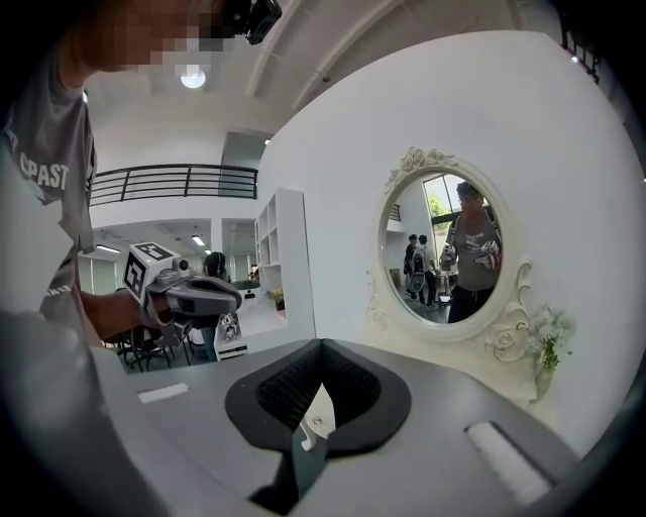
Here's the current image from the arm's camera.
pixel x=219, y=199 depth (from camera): 289.0 cm
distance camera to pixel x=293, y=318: 123.0 cm
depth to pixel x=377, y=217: 64.5 cm
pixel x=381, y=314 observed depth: 66.7 cm
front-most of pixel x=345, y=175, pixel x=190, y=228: pixel x=345, y=175
